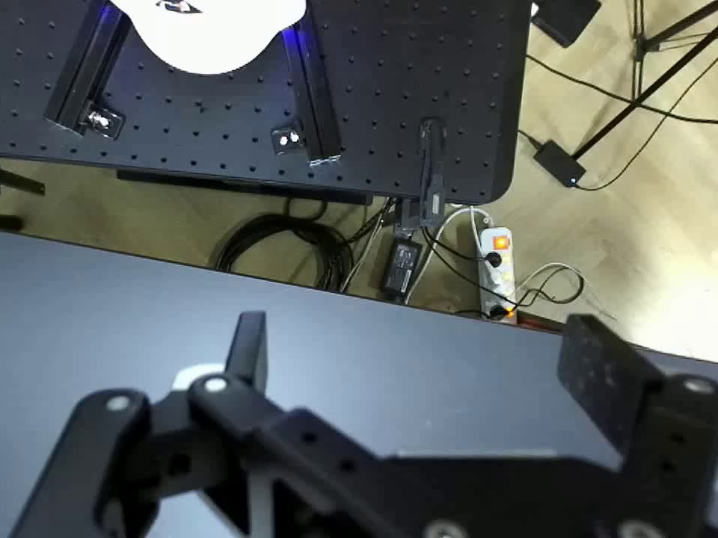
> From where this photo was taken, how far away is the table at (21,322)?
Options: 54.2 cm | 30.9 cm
54.2 cm
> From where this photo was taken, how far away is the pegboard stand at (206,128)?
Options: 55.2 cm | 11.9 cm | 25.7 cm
55.2 cm
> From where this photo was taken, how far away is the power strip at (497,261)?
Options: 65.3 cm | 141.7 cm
141.7 cm
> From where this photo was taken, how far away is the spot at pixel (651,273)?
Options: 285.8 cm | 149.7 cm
149.7 cm
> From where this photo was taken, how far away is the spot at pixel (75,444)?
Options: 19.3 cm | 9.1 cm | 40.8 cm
9.1 cm
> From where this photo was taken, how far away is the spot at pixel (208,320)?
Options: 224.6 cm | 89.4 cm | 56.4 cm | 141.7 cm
56.4 cm
